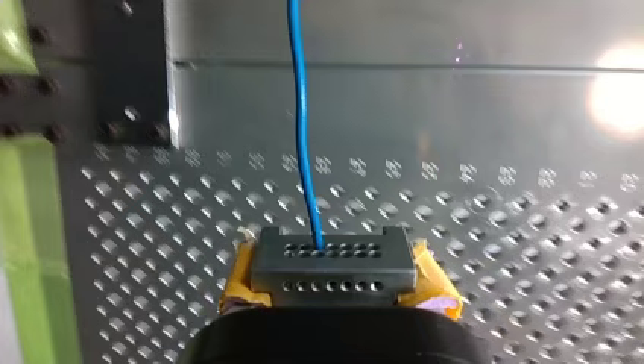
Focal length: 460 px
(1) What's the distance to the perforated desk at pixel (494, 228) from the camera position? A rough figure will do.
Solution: 25 cm.
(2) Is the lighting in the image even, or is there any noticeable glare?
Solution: The lighting is uneven, with a bright glare near the right edge of the image.
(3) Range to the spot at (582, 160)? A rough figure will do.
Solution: 24 cm.
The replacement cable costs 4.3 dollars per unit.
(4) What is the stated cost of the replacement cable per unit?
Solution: The replacement cable costs 4.3 dollars per unit.
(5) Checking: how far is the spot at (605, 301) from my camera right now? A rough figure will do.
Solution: 25 cm.
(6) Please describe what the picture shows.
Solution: The picture shows a blue wire running down to a dark block with rows of small holes, set above a metallic surface covered in a grid of holes, with green strips at the left edge.
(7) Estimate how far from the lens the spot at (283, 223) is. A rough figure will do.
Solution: 28 cm.
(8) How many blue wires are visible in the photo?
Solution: One blue wire
